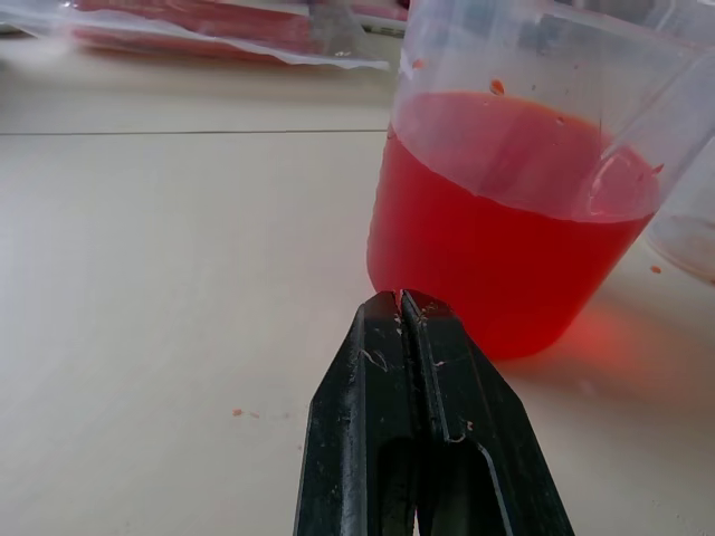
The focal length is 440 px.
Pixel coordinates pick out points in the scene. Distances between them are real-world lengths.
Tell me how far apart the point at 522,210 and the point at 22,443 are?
142 mm

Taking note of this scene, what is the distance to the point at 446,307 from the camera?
0.266 ft

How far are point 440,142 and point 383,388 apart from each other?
77 millimetres

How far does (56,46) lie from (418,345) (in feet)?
1.172

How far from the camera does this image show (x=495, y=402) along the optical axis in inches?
2.44

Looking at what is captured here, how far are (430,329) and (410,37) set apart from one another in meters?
0.086

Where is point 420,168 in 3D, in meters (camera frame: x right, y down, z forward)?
(0.019, -0.029, 0.124)

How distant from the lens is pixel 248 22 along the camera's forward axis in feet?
1.005

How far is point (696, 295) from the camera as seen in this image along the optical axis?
0.671 ft

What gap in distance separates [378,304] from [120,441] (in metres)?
0.084

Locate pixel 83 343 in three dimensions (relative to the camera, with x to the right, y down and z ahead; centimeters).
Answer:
(-8.5, 2.3, 13.6)

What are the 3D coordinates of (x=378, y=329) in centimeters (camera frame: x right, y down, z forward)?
(0.4, 1.0, 7.4)

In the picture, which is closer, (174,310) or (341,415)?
(341,415)

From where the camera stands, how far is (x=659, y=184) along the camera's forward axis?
11.4cm

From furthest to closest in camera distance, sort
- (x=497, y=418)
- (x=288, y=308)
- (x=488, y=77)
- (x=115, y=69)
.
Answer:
(x=115, y=69)
(x=288, y=308)
(x=488, y=77)
(x=497, y=418)

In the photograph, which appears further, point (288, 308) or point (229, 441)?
point (288, 308)

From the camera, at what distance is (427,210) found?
128 millimetres

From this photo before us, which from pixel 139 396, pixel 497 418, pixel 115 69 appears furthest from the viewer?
pixel 115 69

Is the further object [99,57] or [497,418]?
[99,57]

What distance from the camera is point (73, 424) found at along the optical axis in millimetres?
118

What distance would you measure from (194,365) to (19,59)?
10.64 inches

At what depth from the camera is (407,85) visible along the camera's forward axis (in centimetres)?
12.4

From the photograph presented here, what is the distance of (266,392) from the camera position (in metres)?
0.133
